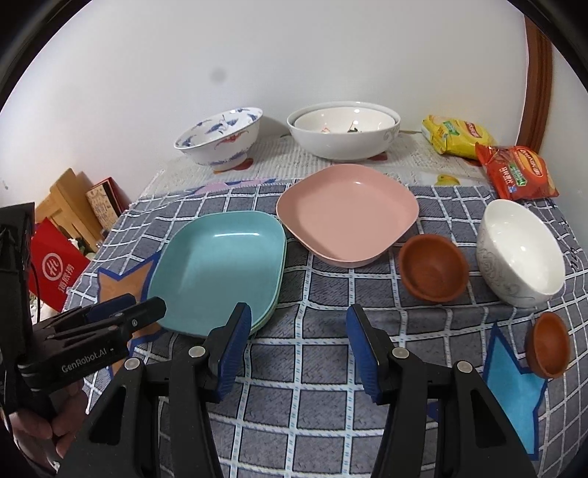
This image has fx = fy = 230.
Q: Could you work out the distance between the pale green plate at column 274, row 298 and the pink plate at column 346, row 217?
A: 134 mm
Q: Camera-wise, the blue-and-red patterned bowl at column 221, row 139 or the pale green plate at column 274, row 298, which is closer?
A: The pale green plate
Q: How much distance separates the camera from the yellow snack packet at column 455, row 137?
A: 306 mm
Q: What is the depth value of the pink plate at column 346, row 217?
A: 258 mm
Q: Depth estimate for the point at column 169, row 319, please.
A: 187 mm
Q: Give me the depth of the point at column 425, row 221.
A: 241 mm
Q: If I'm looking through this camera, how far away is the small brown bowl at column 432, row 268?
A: 188 mm
